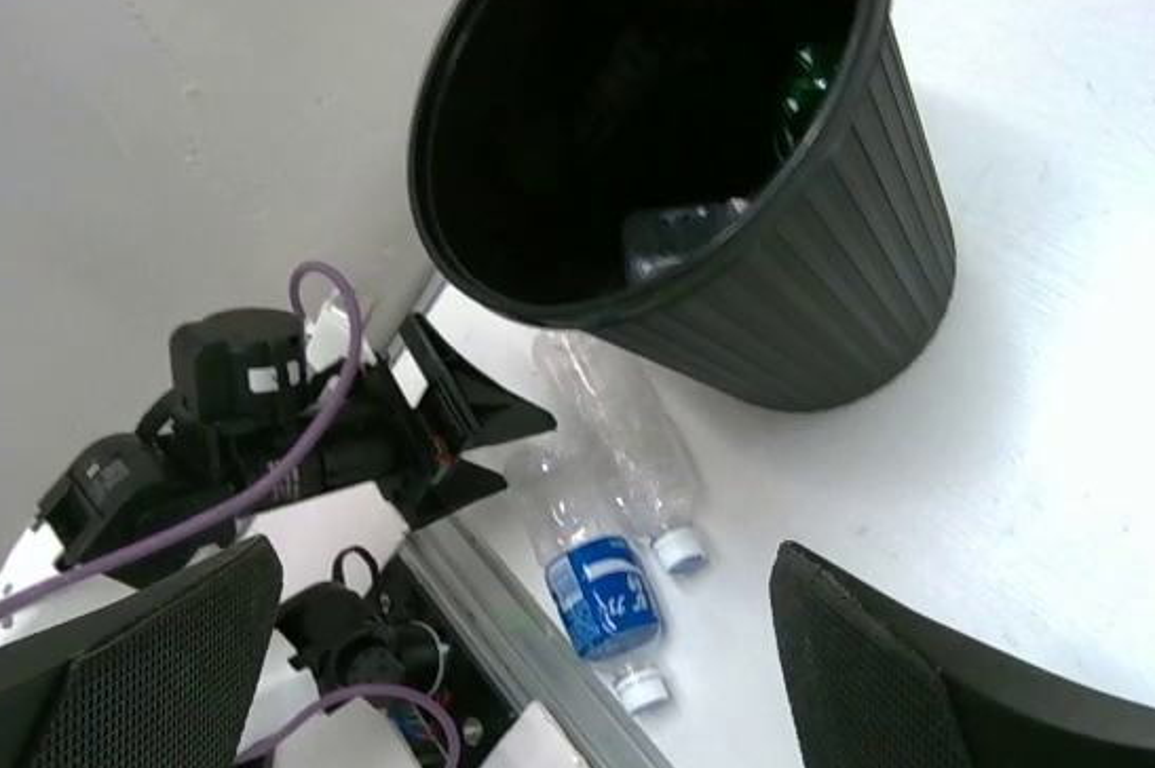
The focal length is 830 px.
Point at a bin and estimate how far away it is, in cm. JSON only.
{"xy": [602, 83], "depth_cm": 47.7}
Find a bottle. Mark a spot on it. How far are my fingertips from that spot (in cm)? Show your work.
Where the fingertips would meet: pixel (523, 552), depth ≈ 14.9 cm
Bottle: pixel (592, 568), depth ≈ 56.6 cm
Forward = object depth - fingertip depth = 56.6 - 14.9 = 41.7 cm
Right of the fingertips ≈ 3.0 cm
Down from the fingertips ≈ 5.8 cm
Total distance = √(forward² + right² + down²) = √(41.7² + 3.0² + 5.8²) = 42.2 cm
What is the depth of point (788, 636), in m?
0.138
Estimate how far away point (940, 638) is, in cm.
9.9
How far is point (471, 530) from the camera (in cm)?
71.2
